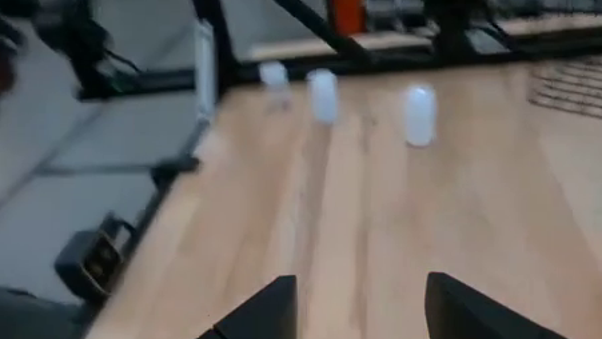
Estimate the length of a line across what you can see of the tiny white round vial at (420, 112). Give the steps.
Physical size: about 6.8 cm
Opposite edges: (420, 86), (420, 146)
Apparent size = 146 - 86 = 60 px
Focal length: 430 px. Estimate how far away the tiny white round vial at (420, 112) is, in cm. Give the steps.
Distance = focal length * physical size / apparent size = 430 * 6.8 / 60 = 48.7 cm
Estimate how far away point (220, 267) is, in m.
0.399
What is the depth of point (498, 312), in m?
0.081
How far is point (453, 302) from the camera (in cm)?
8.8
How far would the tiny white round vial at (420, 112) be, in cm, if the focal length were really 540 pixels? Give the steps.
Distance = focal length * physical size / apparent size = 540 * 6.8 / 60 = 61.2 cm
